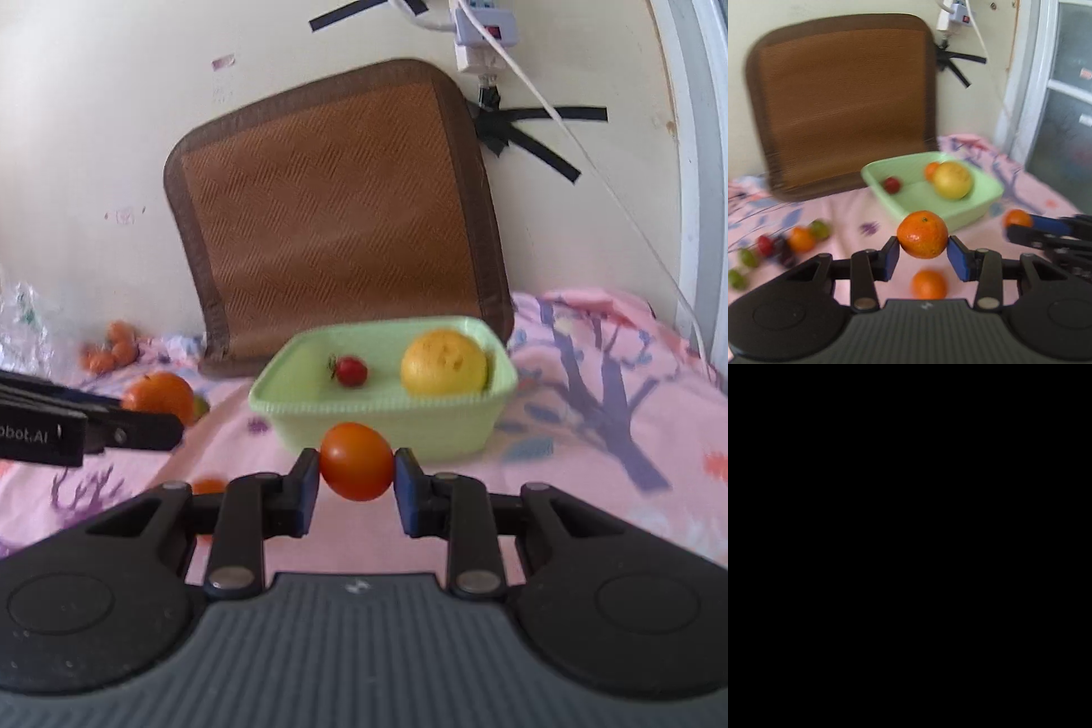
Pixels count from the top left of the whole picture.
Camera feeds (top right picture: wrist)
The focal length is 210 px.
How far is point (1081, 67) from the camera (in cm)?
33.9
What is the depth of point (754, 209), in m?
0.274
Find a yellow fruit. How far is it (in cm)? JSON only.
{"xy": [952, 180], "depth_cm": 31.8}
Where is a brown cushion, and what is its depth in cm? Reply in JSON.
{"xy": [842, 106], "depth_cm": 35.2}
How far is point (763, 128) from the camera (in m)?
0.293
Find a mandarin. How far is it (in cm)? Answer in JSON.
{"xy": [923, 234], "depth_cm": 13.8}
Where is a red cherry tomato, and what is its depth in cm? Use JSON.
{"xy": [892, 184], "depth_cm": 33.8}
